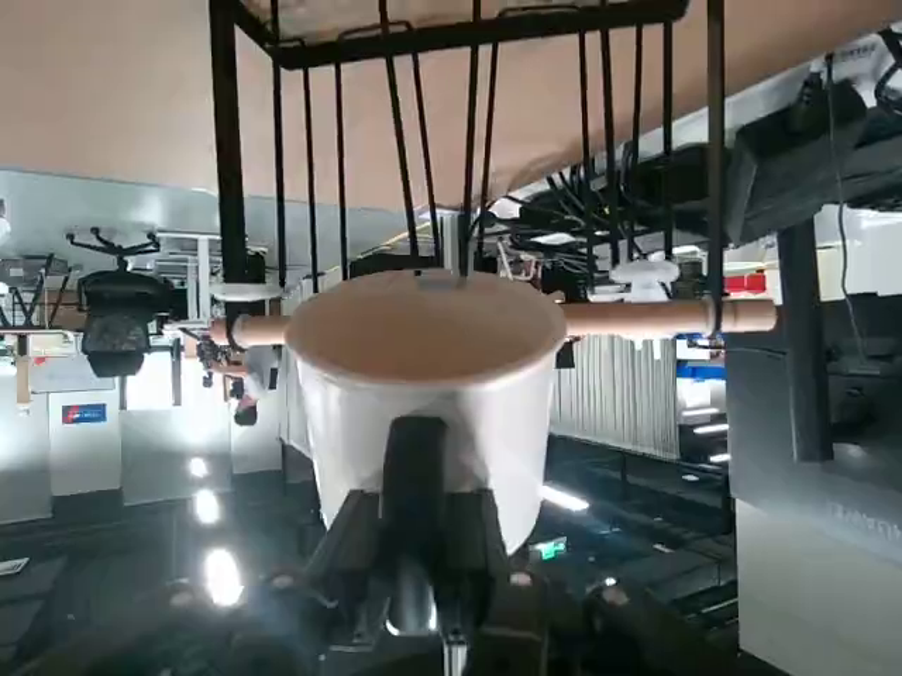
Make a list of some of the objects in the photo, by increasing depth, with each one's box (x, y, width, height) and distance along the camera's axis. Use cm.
1. black office chair: [66, 228, 106, 149], 461.4 cm
2. blue sign: [62, 404, 45, 21], 649.0 cm

